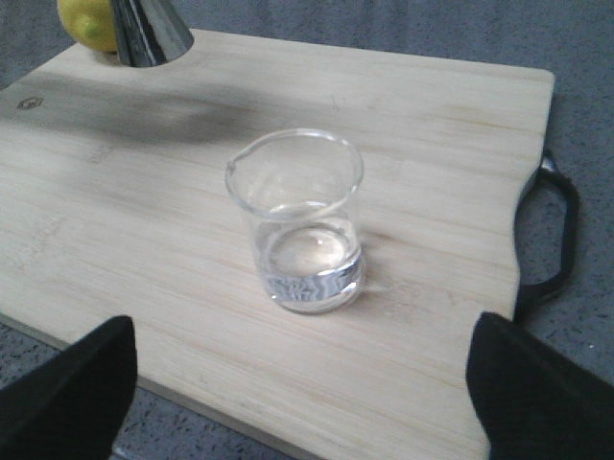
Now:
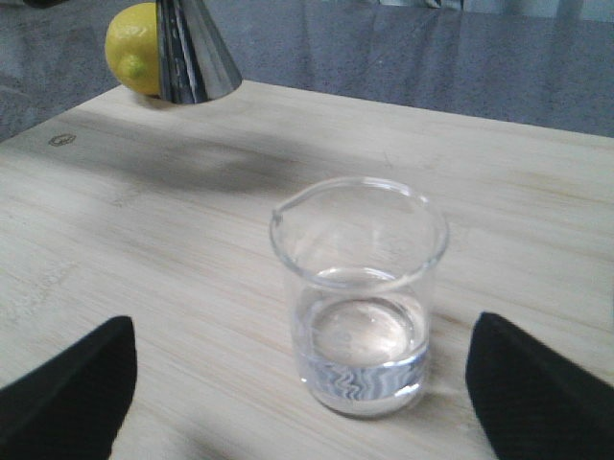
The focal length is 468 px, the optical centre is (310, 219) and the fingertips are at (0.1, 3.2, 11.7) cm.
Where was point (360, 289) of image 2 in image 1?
[301, 217]
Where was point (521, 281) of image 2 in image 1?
[442, 201]
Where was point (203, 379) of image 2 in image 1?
[187, 297]
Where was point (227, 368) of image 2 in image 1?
[206, 288]
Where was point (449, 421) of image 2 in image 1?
[378, 309]
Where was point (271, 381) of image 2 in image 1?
[240, 295]
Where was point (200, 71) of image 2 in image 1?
[154, 34]
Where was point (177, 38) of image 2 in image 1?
[129, 7]
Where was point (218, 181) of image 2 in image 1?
[183, 133]
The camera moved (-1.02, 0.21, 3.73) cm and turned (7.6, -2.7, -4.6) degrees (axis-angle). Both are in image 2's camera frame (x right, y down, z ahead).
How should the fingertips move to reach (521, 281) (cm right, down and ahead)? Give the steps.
Match in image 1: (442, 201)
Lens distortion: small
Without the rotation = (442, 201) rotated by (-7.6, 2.7, 4.6) degrees = (465, 275)
Parallax in x = 465 - 521 = -56 px
Pixels from centre = 465 - 310 = 155 px
Depth = (focal length * move right - pixels from centre * move ahead) / parallax = (468 * (-1.02) - 155 * 3.73) / (-56) = (-477.36 - 578.15) / (-56) = -1055.51 / (-56) = 18.8 cm
Right of the camera = (x - centre x) * depth / focal length = (521 - 310) * 18.8 / 468 = 8.5 cm
Down from the camera = (y - centre y) * depth / focal length = (281 - 219) * 18.8 / 468 = 2.5 cm
Offset = (right, down, depth) - fingertips = (8.5, 2.5, 18.8) - (0.1, 3.2, 11.7) = (8.4, -0.7, 7.1) cm
Would closing now pinch that exact spot? no
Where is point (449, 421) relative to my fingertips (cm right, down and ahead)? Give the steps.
Match in image 1: (378, 309)
Lens distortion: small
Without the rotation = (378, 309) rotated by (-7.6, 2.7, 4.6) degrees = (393, 383)
Parallax in x = 393 - 449 = -56 px
Pixels from centre = 393 - 310 = 83 px
Depth = (focal length * move right - pixels from centre * move ahead) / parallax = (468 * (-1.02) - 83 * 3.73) / (-56) = (-477.36 - 309.59) / (-56) = -786.95 / (-56) = 14.1 cm
Right of the camera = (x - centre x) * depth / focal length = (449 - 310) * 14.1 / 468 = 4.2 cm
Down from the camera = (y - centre y) * depth / focal length = (421 - 219) * 14.1 / 468 = 6.1 cm
Offset = (right, down, depth) - fingertips = (4.2, 6.1, 14.1) - (0.1, 3.2, 11.7) = (4.1, 2.9, 2.4) cm
Would closing now pinch that exact spot? no
